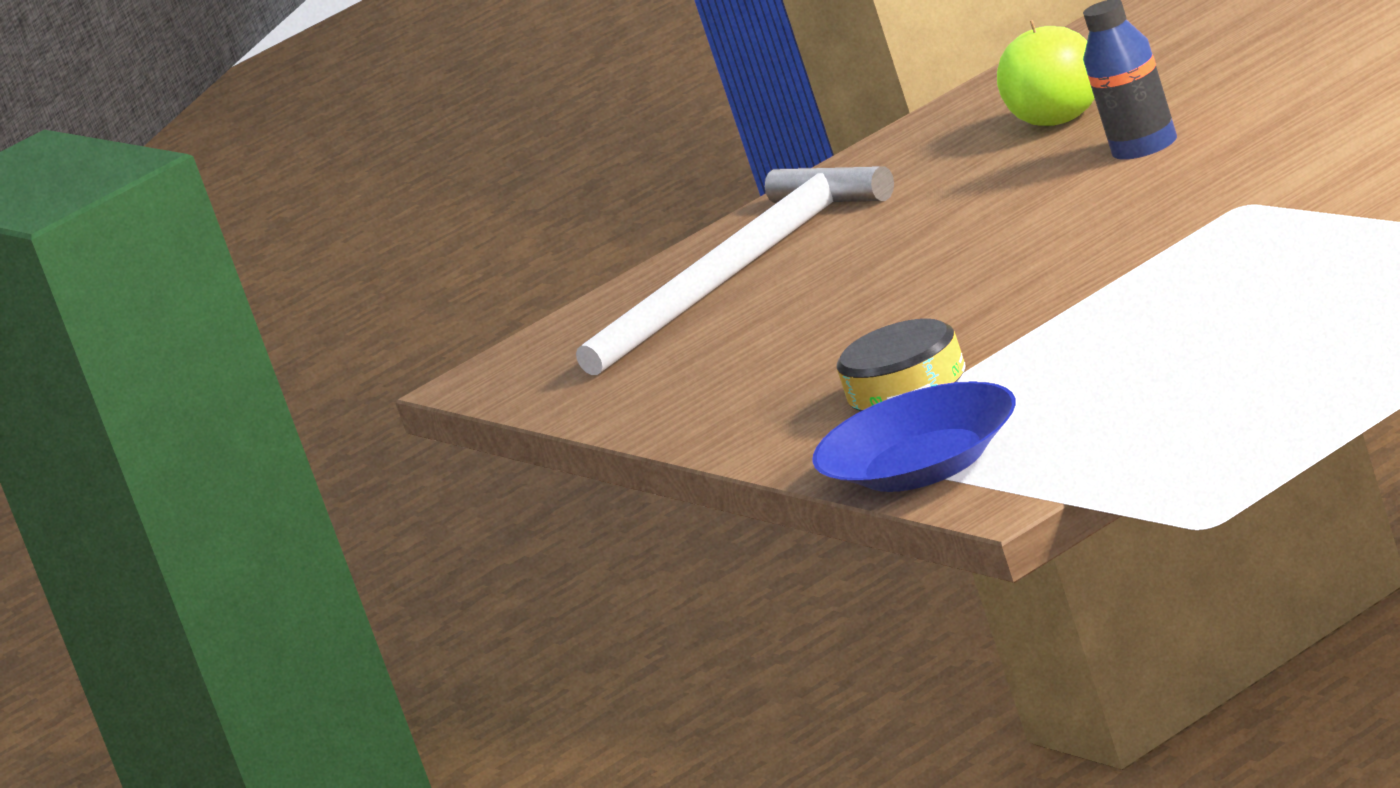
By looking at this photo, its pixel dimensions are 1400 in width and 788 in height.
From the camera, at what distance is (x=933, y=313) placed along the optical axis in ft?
11.99

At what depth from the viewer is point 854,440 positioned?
3436 millimetres

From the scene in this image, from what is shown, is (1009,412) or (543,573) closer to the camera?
(1009,412)

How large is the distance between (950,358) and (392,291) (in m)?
3.45

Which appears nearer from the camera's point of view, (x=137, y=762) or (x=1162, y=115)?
(x=1162, y=115)

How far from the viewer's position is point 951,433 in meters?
3.42

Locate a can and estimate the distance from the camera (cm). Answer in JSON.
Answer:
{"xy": [899, 361], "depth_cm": 348.7}

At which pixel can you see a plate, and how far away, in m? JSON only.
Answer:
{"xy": [916, 436], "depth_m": 3.437}

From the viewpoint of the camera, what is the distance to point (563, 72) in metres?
7.58

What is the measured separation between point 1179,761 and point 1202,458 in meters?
1.62

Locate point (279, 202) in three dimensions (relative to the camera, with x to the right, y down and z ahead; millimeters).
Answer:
(-613, -279, 7438)

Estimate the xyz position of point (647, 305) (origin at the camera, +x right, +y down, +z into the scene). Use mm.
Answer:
(-39, -66, 3790)

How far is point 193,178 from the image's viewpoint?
5.02 metres

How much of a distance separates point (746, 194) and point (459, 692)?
4.634 ft

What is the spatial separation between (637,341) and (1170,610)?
4.036ft

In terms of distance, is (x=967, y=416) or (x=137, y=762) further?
(x=137, y=762)

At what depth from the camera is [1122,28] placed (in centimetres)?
379.6

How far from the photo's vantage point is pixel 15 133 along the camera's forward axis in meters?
7.63

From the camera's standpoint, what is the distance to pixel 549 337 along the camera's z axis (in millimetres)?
3868
